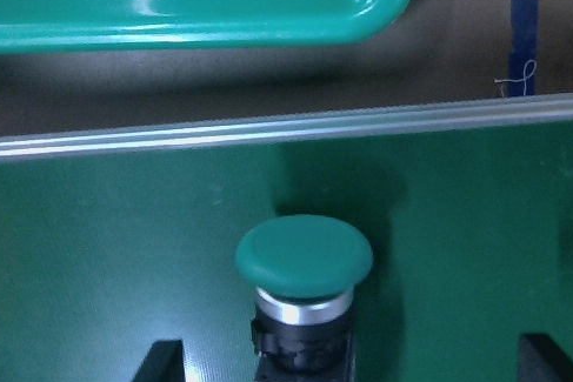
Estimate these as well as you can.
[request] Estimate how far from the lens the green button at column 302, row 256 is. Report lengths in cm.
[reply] 15.8 cm
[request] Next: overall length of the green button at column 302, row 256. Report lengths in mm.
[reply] 40 mm
